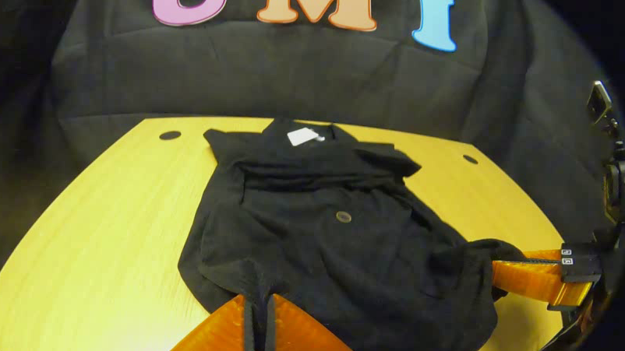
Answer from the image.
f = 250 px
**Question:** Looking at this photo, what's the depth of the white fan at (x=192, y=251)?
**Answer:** not in the image

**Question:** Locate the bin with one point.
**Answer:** not in this picture

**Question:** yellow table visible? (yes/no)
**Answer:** yes

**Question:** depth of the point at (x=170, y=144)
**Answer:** 0.443 m

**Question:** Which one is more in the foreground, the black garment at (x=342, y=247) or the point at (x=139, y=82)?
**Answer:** the black garment at (x=342, y=247)

